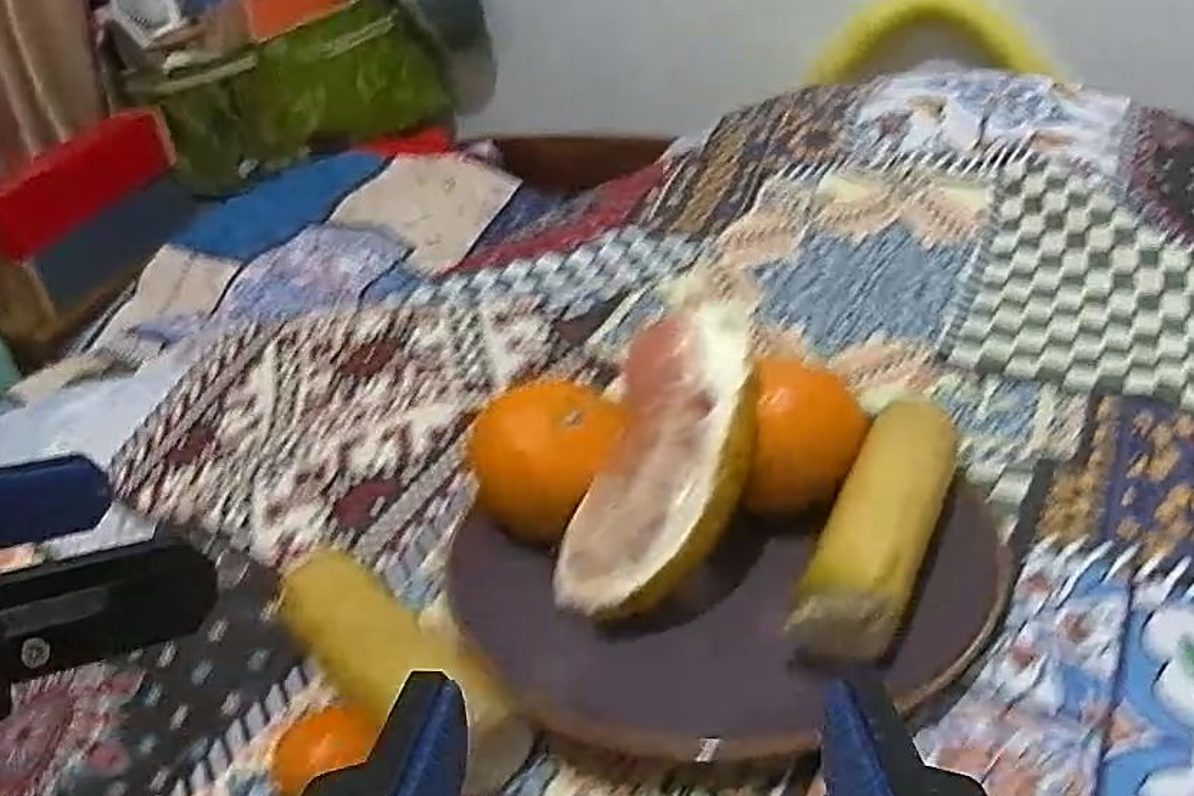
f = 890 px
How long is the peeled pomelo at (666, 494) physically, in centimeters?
11.2 cm

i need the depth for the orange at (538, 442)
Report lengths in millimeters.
311 mm

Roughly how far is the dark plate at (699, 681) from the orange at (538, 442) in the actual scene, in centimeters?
10.1 cm

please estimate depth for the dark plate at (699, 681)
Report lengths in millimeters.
269 mm

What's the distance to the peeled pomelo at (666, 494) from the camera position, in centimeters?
28.3 cm

